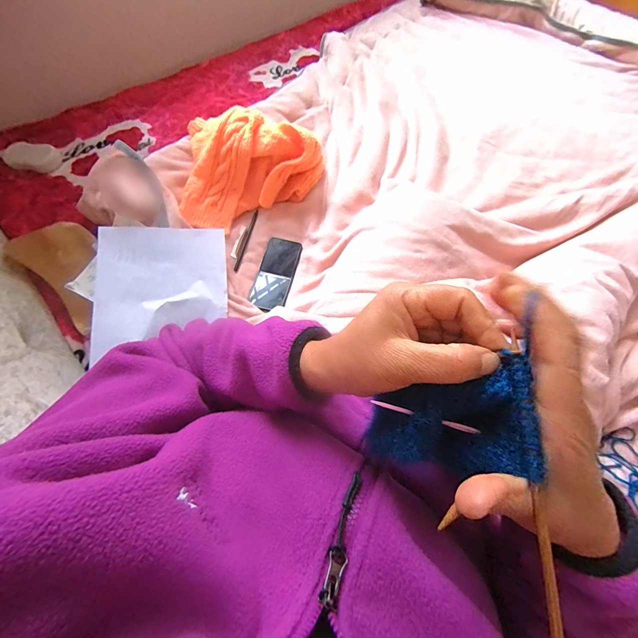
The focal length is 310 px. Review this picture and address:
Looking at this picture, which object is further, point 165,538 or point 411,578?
point 411,578

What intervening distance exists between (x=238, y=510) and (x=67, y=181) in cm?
84.5

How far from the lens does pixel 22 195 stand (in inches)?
26.37

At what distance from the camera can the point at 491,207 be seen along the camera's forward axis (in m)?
0.692

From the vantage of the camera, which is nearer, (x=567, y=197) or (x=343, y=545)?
(x=343, y=545)

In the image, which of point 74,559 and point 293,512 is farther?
point 293,512

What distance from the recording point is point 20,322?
481 mm

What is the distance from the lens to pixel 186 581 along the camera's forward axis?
0.138m

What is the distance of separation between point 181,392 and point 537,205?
0.798 meters

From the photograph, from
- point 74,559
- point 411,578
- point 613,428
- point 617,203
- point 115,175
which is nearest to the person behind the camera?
point 74,559

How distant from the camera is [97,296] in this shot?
51.1cm

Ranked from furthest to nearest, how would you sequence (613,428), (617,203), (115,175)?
1. (617,203)
2. (115,175)
3. (613,428)

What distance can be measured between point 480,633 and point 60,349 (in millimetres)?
657

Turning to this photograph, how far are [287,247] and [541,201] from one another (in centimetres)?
57.7

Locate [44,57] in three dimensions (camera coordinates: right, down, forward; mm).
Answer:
(-744, -708, 832)

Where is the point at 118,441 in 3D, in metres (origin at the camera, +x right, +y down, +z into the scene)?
(-0.120, 0.073, 0.184)

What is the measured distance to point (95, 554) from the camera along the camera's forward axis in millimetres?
124

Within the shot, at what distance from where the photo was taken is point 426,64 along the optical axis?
0.903 m

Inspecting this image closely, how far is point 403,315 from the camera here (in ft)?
0.609

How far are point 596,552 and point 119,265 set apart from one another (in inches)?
25.63

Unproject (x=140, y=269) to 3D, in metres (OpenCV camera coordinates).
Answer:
(-0.312, -0.086, 0.537)

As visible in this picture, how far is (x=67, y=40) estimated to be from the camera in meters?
0.827

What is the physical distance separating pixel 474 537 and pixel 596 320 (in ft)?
1.358
